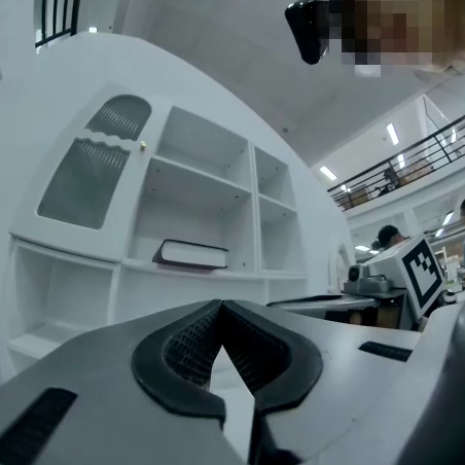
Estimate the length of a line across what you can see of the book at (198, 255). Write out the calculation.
Real span ≈ 16.5 cm
Endpoints: (157, 250), (227, 259)
Apparent span = √((227 - 157)² + (259 - 250)²) = 71 px
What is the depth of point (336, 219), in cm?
165.4
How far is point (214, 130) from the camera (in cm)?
67.3
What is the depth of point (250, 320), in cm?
7.8
